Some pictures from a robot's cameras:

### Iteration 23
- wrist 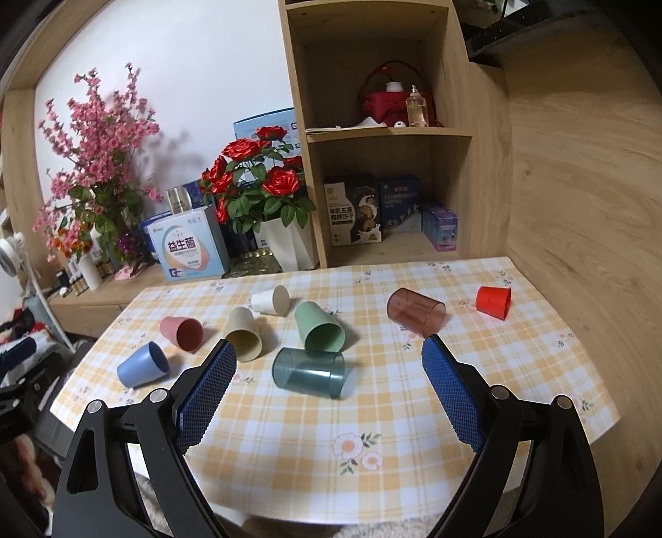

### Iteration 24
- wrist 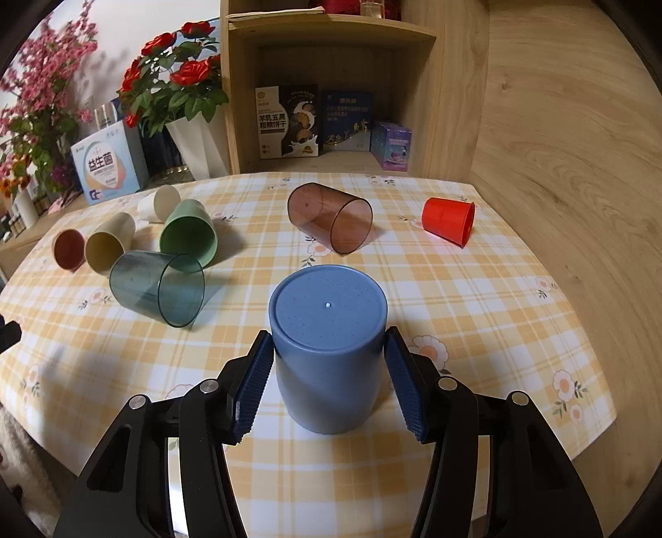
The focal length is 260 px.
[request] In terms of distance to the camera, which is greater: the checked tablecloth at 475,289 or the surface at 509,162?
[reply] the surface at 509,162
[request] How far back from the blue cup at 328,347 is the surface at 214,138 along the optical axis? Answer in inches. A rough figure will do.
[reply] approximately 15 in
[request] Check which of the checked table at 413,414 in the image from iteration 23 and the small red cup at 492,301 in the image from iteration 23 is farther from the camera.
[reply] the small red cup
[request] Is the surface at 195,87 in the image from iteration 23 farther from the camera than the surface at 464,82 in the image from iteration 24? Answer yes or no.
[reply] yes
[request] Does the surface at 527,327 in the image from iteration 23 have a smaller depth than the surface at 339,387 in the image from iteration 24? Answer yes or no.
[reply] no
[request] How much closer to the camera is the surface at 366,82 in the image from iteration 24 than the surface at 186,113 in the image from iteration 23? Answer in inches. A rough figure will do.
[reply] 6 in
